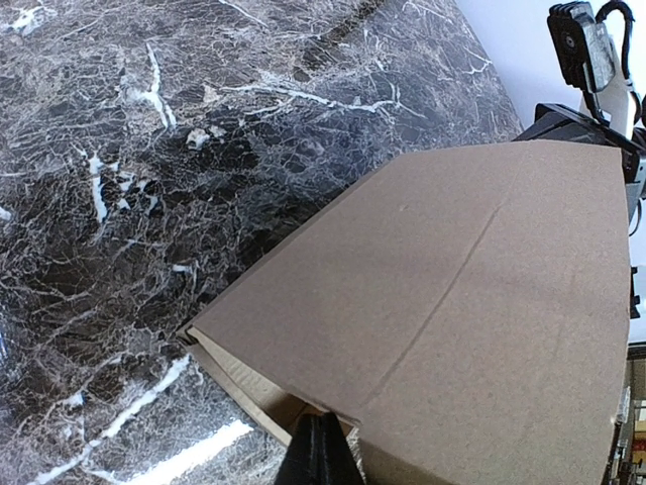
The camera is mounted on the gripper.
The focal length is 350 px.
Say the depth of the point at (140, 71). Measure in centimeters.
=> roughly 18.8 centimeters
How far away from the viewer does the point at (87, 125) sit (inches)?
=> roughly 6.5 inches
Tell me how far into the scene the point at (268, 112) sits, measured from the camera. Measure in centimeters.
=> roughly 23.8 centimeters
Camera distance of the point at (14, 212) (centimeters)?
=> roughly 13.5 centimeters
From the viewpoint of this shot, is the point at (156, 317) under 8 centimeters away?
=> no
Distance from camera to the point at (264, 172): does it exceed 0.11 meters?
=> yes
